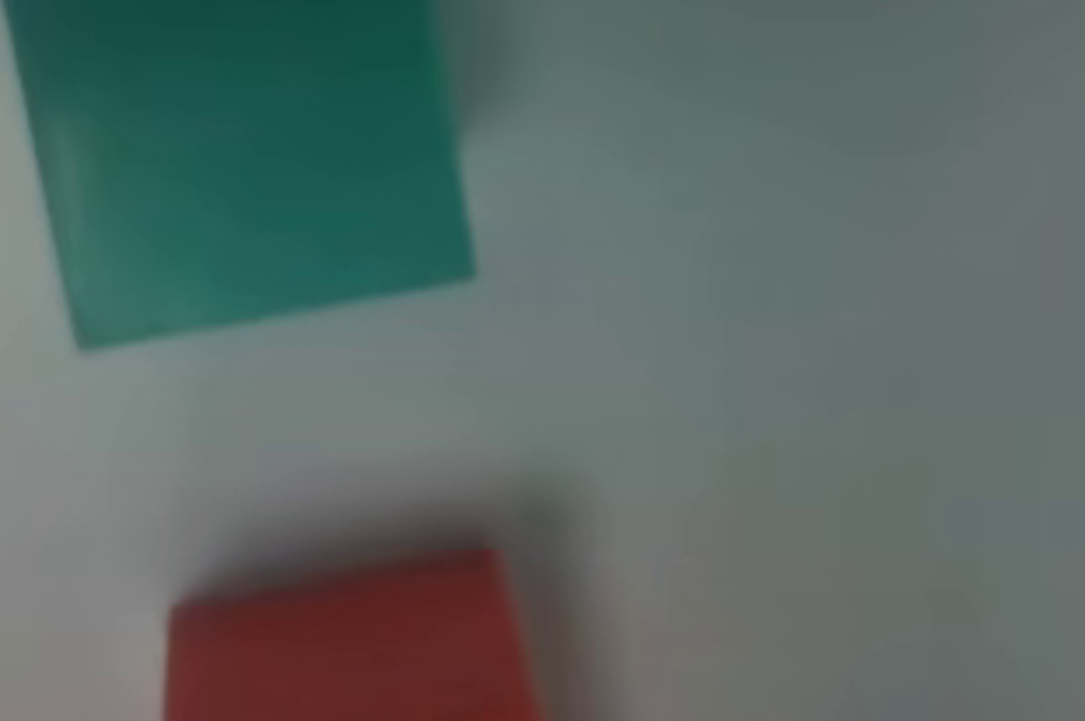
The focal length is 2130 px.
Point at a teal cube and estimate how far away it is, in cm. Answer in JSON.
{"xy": [229, 71], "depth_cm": 20.3}
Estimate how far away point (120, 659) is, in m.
0.25
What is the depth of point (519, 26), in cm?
24.7
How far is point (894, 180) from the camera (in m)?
0.26
